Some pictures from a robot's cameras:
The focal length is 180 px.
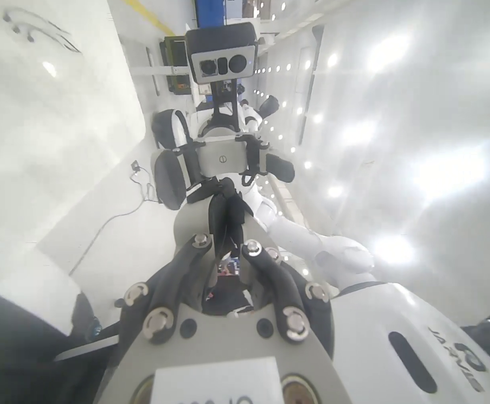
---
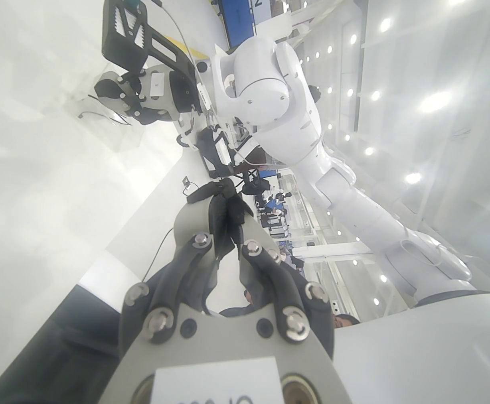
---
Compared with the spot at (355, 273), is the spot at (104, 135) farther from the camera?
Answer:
no
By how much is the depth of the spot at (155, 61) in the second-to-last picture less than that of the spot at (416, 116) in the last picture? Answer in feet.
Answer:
5 feet
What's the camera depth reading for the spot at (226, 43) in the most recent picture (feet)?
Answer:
16 feet
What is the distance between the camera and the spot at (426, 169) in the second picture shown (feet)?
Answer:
13 feet
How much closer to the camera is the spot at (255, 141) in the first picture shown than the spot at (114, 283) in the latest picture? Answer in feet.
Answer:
1 foot
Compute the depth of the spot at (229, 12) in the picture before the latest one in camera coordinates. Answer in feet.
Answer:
15 feet
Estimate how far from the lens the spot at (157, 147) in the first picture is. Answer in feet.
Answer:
7 feet
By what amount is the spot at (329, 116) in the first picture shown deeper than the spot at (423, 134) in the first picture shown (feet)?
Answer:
5 feet
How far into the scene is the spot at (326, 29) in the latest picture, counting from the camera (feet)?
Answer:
18 feet
